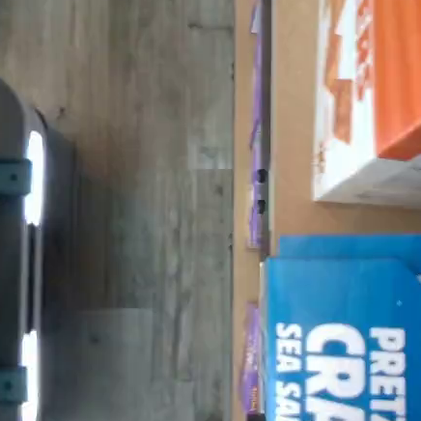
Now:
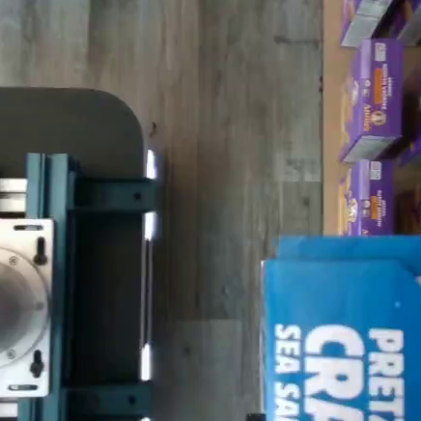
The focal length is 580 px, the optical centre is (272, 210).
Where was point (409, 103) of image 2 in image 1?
hidden
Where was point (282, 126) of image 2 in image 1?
[195, 113]
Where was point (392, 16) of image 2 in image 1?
hidden
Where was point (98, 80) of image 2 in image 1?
[4, 62]
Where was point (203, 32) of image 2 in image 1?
[114, 15]
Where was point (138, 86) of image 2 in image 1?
[45, 69]
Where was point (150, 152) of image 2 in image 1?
[35, 132]
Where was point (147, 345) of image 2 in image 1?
[33, 331]
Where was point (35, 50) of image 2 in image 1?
out of view
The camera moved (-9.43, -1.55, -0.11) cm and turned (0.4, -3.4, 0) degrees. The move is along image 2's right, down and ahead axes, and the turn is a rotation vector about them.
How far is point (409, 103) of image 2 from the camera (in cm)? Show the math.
Same point in image 1: hidden, so can't triangulate
Depth by eye ≈ 90.8 cm
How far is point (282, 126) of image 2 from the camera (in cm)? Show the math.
Same point in image 1: (195, 113)
Lens distortion: small
Corrected for the turn = (195, 113) rotated by (-0.4, 3.4, 0) degrees = (230, 118)
Disparity in x = 230 − 282 = -52 px
Pixels from centre = 230 − 272 = -42 px
Depth = (focal length × move right − pixels from centre × move ahead) ÷ disparity = (580 × (-9.43) − (-42) × (-0.11)) ÷ (-52) = (-5469.4 − 4.62) ÷ (-52) = -5474.02 ÷ (-52) = 105.3 cm
